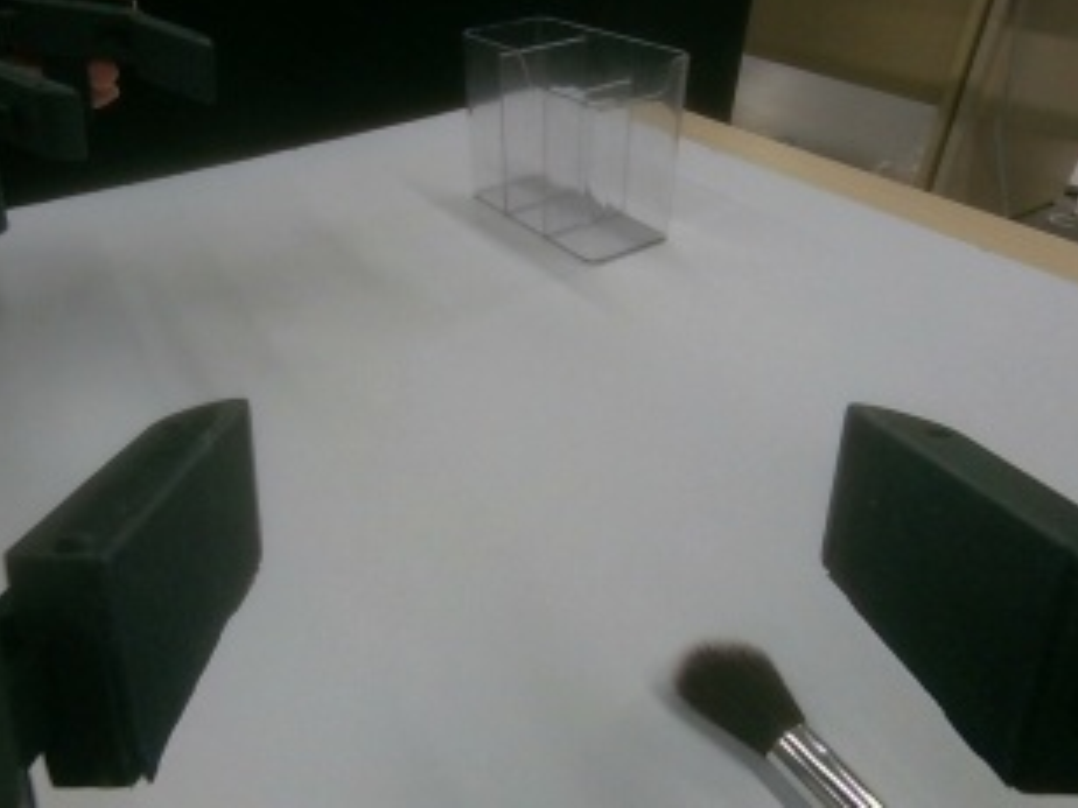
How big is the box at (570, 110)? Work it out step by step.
Physical span ≈ 12.5 cm
Edge pixels: (555, 239), (580, 27)
Span in the image = √((580 − 555)² + (239 − 27)²) = 213 px
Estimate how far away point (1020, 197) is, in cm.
193.2
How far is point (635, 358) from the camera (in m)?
0.35
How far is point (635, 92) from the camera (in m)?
0.41
